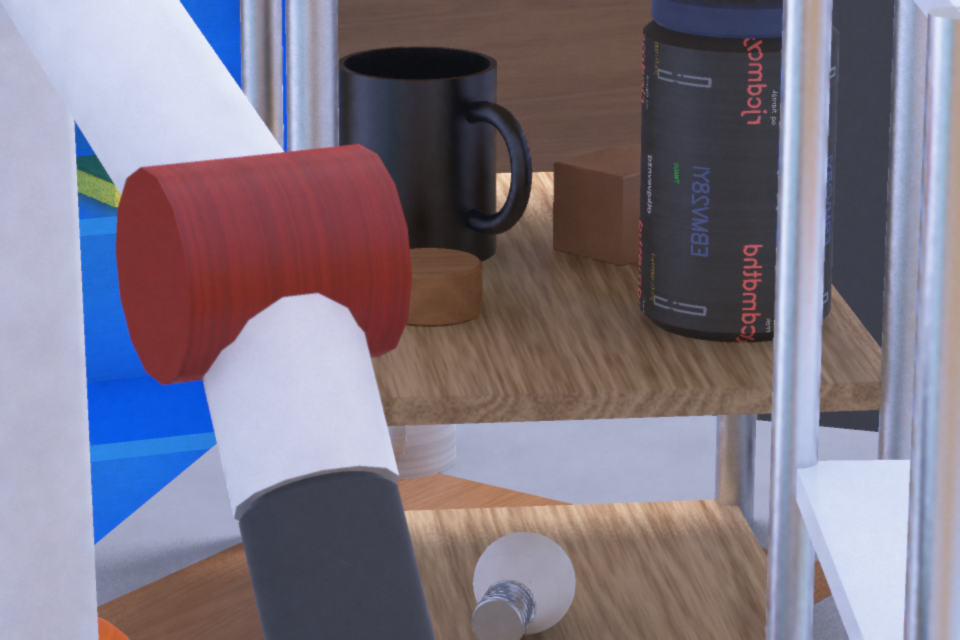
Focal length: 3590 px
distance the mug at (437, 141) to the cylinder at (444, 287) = 0.10 m.
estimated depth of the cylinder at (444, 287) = 1.58 m.
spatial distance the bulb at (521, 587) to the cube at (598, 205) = 0.18 m.
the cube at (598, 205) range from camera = 1.68 m.
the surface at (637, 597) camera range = 1.78 m.
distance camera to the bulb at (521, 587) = 1.69 m.
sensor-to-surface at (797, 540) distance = 1.29 m.
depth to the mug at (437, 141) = 1.66 m.
